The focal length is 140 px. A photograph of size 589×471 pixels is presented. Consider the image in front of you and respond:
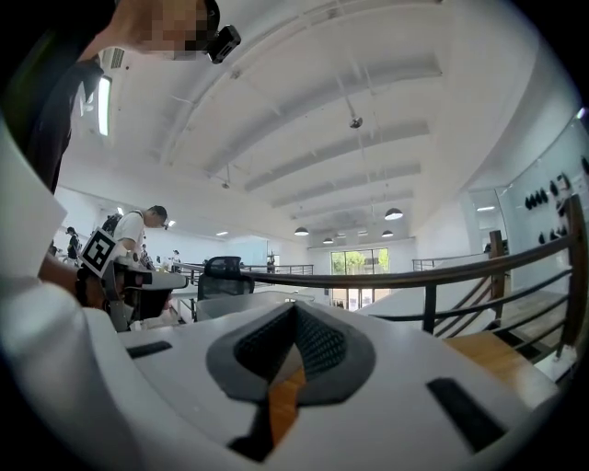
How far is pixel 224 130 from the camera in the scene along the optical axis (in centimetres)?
228.2

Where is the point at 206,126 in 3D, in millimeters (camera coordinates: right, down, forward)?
(-1741, -2096, 2098)

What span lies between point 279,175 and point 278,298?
3.846 m

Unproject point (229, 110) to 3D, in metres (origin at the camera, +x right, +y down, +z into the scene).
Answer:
(-1.142, -2.147, 1.868)

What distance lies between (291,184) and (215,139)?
2.646 meters

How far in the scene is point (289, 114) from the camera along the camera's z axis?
2.034m

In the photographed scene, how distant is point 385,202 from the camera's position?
4648mm

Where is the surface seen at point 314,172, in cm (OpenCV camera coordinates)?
(60.0, -173.4, 387.2)

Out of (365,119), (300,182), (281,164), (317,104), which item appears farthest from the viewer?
(300,182)

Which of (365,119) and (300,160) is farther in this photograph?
(300,160)

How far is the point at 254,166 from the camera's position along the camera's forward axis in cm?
359.5

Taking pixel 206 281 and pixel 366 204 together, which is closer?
pixel 206 281

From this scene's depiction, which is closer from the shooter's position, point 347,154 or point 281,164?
point 347,154

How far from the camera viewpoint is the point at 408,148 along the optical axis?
8.251 feet

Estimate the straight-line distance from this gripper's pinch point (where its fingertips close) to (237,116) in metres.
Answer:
3.071

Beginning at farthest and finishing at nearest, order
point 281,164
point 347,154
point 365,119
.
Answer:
point 281,164 > point 347,154 > point 365,119

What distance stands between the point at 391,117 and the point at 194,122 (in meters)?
3.826

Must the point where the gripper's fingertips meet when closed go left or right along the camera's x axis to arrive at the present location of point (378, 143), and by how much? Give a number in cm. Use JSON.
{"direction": "right", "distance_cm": 186.7}

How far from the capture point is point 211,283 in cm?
96.0

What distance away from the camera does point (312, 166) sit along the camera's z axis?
3586mm

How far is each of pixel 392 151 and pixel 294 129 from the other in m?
2.446

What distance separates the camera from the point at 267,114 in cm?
206.1

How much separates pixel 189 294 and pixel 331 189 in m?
4.565

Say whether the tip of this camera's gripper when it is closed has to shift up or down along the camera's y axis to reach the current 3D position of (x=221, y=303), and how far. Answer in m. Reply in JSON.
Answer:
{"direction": "down", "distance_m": 0.194}

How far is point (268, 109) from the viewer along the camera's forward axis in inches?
77.41

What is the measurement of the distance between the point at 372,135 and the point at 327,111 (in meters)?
1.175

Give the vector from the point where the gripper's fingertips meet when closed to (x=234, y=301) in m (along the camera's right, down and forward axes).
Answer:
(-0.213, 0.205, 0.350)
